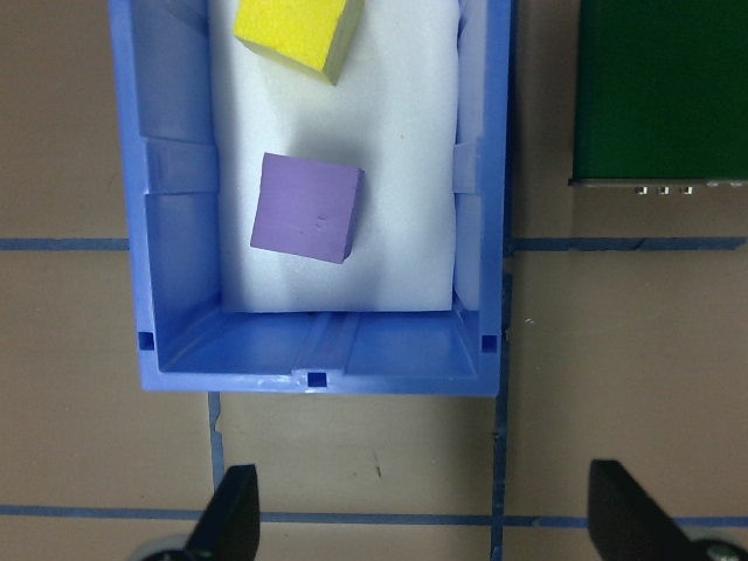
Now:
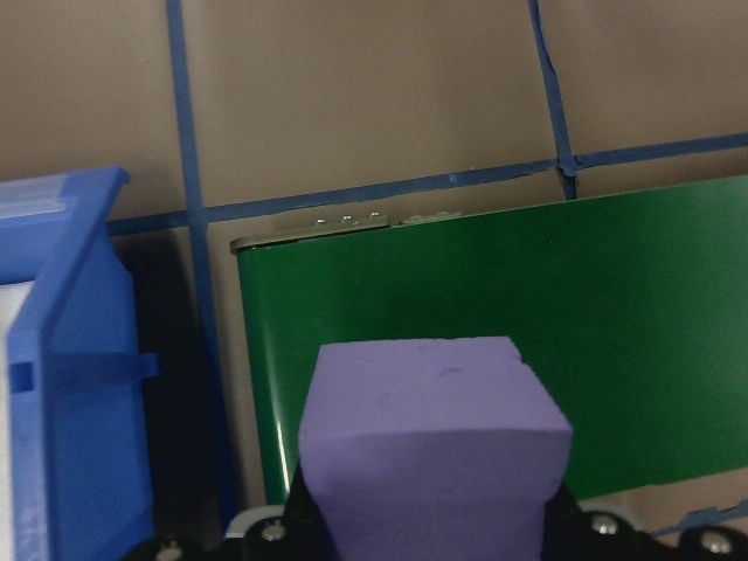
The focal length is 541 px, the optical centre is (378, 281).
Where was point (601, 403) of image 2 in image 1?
out of view
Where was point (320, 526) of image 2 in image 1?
on the gripper
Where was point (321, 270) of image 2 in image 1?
out of view
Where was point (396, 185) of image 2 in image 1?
out of view
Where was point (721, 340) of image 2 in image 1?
out of view
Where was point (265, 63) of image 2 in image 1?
out of view
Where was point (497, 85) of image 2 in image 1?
out of view
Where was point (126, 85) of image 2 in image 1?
out of view
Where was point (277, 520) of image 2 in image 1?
on the gripper
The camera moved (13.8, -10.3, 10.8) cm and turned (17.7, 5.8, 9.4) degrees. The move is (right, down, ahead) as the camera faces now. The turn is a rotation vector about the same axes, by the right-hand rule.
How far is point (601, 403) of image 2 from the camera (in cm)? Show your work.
Match in image 1: out of view, so can't triangulate
Estimated depth ≈ 26.9 cm
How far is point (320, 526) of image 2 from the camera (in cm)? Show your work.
Match in image 1: it moves with the camera, so can't triangulate
Estimated depth ≈ 11.2 cm
